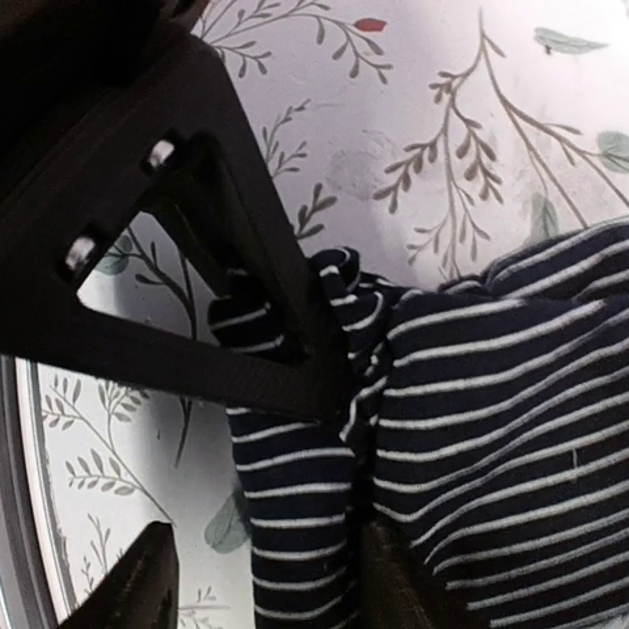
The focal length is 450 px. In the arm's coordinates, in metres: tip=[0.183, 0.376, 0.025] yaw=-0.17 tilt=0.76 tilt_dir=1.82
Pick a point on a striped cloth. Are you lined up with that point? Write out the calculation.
Striped cloth: at (509, 429)
Spot straight below the gripper: (267, 539)
Gap right in the image ≈ 0.054 m
Gap up in the image ≈ 0.023 m
Image right, in the arm's axes = (cos(yaw), sin(yaw)) = (cos(-0.17), sin(-0.17)) = (0.986, -0.169)
Image up, in the arm's axes = (-sin(yaw), cos(yaw)) = (0.169, 0.986)
Move = gap right · image right + gap up · image up = 0.054 · (0.986, -0.169) + 0.023 · (0.169, 0.986) = (0.057, 0.014) m
Target = tip + move = (0.183, 0.376) + (0.057, 0.014) = (0.240, 0.390) m
Distance to move = √(0.057² + 0.014²) = 0.059 m
Lined up (within 0.02 m)? 0.059 ≥ 0.02, so no
